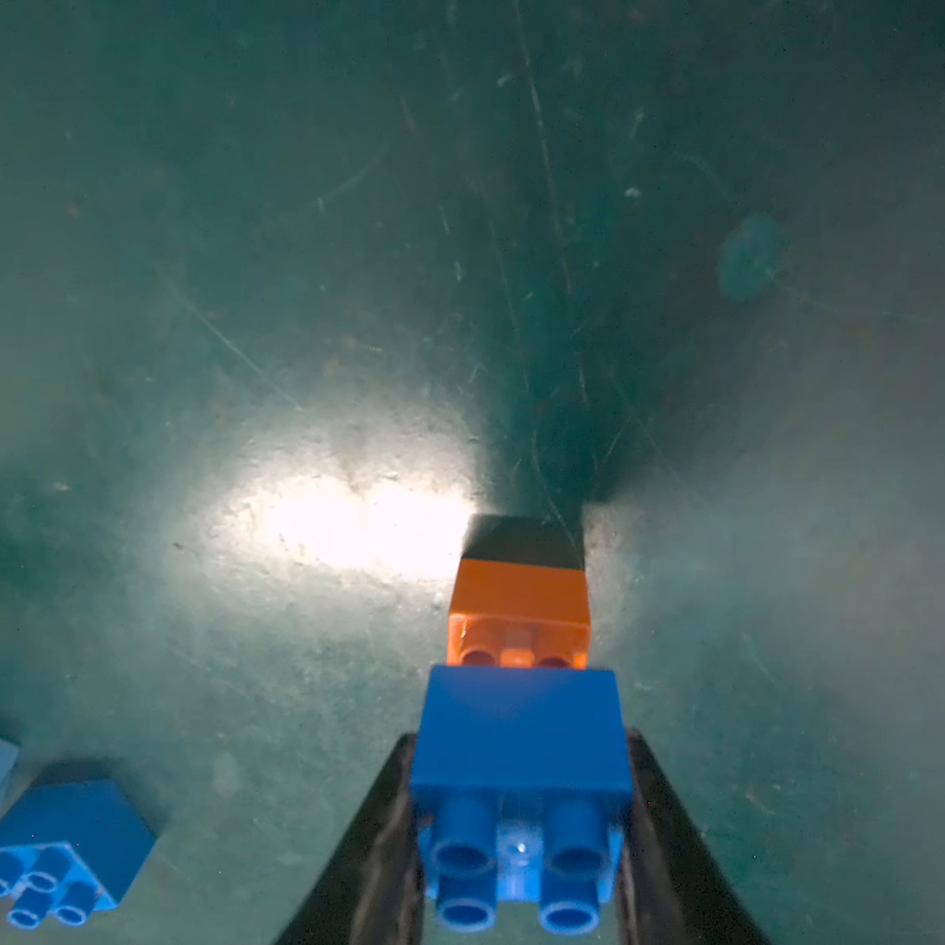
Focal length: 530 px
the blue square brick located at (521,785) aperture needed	3 cm
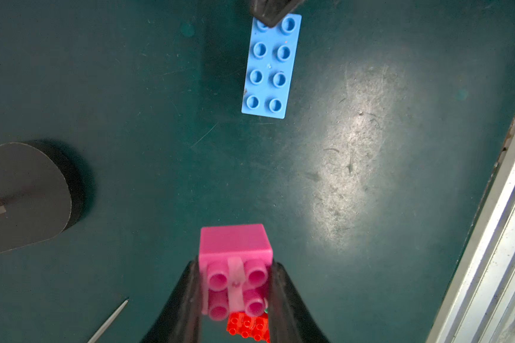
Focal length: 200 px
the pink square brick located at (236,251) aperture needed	3 cm
